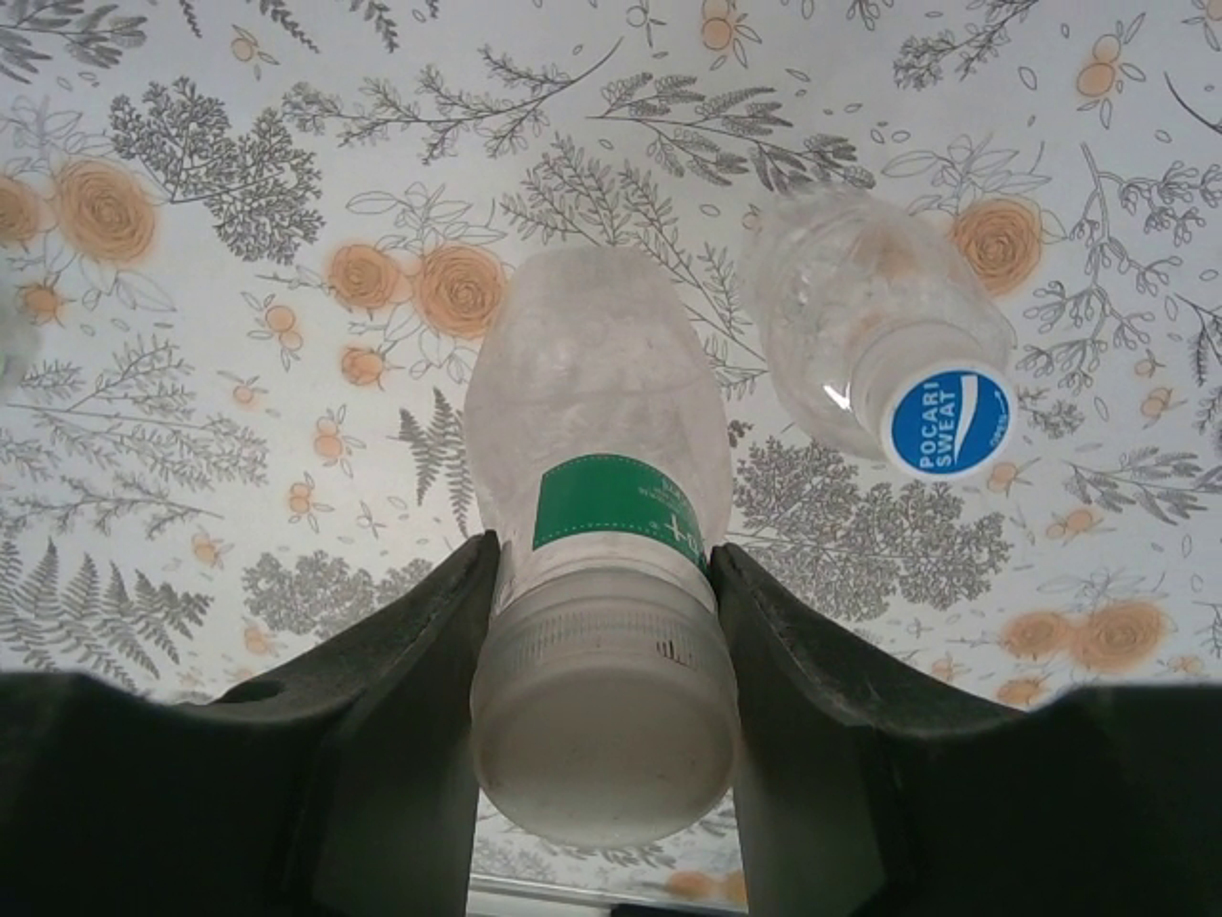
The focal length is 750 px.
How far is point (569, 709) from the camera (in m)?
0.102
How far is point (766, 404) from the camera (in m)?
0.331
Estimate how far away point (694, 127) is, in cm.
28.3
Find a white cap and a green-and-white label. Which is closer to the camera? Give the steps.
White cap: at (604, 696), depth ~ 10.2 cm
Green-and-white label: at (592, 491), depth ~ 13.9 cm
Compare the depths: 10.2 < 13.9
Answer: white cap
